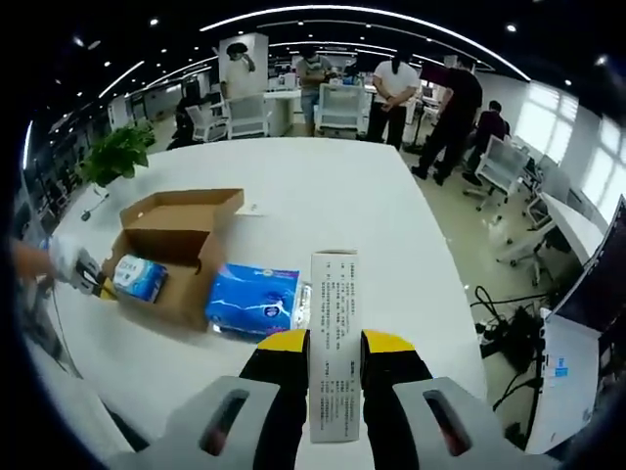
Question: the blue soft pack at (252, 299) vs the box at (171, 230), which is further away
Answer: the box

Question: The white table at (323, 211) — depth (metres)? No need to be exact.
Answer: approximately 0.51 m

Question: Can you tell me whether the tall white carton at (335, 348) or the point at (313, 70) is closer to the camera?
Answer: the tall white carton at (335, 348)

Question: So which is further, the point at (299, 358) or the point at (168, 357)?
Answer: the point at (168, 357)

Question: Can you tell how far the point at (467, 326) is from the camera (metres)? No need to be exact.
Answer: approximately 0.30 m

